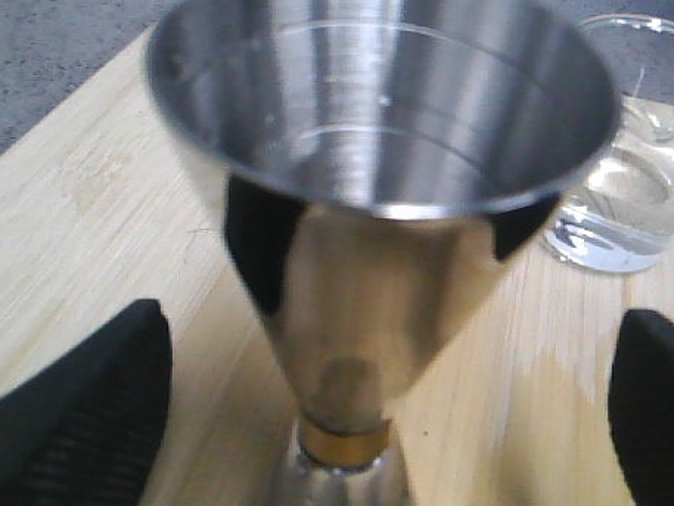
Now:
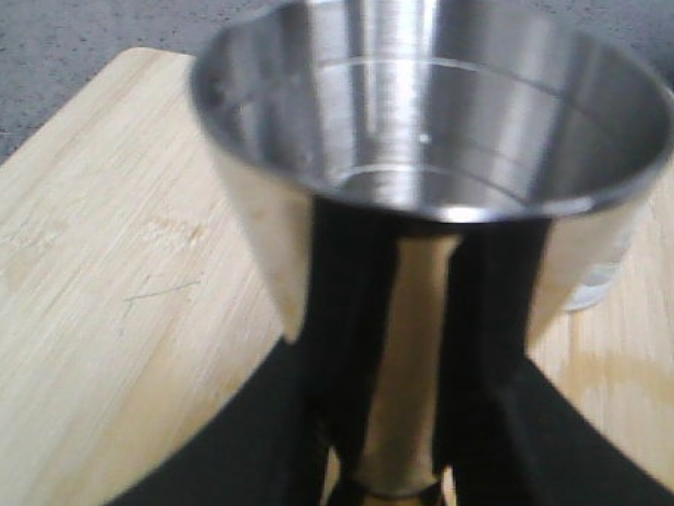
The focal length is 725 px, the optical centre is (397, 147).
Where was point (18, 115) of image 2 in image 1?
[78, 55]
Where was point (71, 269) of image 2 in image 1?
[136, 199]
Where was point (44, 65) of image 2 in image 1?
[103, 9]
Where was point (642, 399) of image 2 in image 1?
out of view
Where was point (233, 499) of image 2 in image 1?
on the gripper
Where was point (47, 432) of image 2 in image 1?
hidden
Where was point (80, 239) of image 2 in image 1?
[144, 172]
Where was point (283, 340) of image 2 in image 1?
on the gripper
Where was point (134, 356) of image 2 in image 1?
[199, 283]
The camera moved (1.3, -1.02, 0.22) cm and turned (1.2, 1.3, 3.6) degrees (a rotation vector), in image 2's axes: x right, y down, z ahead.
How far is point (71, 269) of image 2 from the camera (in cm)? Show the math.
Match in image 1: (136, 199)
Lens distortion: small
Without the rotation = (136, 199) rotated by (-1.2, -1.3, -3.6) degrees = (121, 232)
Disparity in x = 121 − 71 = 50 px
Pixels from centre = 121 − 397 = -276 px
Depth = (focal length × move right − pixels from centre × move ahead) ÷ disparity = (725 × 1.3 − (-276) × 0.22) ÷ 50 = (942.5 − (-60.72)) ÷ 50 = 1003.22 ÷ 50 = 20.1 cm
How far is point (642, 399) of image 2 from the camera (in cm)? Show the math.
Match in image 1: out of view, so can't triangulate
Depth by eye ≈ 18.8 cm
